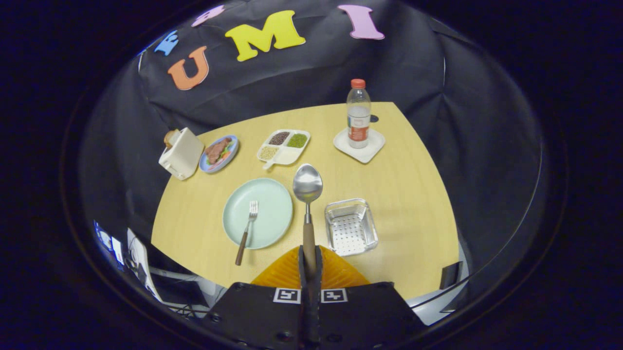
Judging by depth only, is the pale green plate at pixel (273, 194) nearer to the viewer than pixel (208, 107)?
Yes

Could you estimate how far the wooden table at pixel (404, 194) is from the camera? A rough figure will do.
About 13 inches

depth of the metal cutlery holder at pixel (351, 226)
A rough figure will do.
About 12 inches

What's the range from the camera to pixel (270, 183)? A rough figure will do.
About 16 inches

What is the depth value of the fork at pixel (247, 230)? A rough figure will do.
About 13 inches

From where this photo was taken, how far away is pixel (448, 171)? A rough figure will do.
About 26 inches

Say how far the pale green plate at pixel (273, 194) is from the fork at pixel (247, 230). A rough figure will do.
About 5 inches

